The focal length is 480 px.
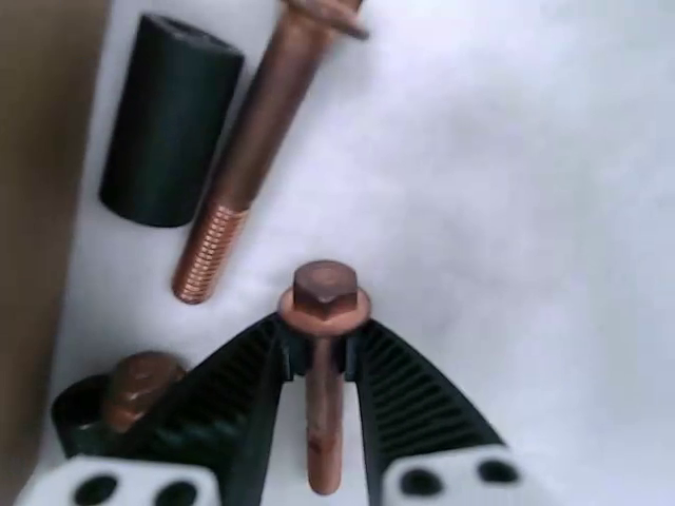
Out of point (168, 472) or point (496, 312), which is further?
point (496, 312)

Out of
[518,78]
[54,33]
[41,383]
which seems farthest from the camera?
[41,383]

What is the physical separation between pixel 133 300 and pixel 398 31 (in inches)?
3.29

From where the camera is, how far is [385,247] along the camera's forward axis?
0.11 meters

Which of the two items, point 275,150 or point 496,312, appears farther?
point 496,312

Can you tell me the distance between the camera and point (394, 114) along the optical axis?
9.6cm

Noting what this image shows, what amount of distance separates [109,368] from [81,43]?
0.258 feet

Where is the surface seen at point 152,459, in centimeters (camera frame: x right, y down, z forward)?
(-3.1, 3.5, 8.0)

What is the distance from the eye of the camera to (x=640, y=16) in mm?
89

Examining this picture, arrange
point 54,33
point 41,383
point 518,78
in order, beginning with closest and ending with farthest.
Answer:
point 54,33, point 518,78, point 41,383

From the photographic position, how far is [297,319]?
0.339ft

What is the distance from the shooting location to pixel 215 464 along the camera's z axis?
0.08m

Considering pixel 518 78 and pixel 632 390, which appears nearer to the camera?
pixel 518 78

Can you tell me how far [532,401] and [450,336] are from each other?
0.111 ft

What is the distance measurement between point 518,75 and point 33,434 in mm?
146

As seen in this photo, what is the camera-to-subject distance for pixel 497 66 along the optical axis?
9.3cm

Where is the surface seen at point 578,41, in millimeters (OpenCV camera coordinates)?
(46, -40, 91)

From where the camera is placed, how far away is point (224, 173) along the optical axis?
0.09m

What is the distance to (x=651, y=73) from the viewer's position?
9.4 cm

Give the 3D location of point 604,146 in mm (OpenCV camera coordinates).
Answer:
(56, -22, 101)

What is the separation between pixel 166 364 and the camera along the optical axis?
4.55 inches

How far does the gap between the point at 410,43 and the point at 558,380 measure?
96 mm

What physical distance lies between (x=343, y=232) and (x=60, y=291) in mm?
66
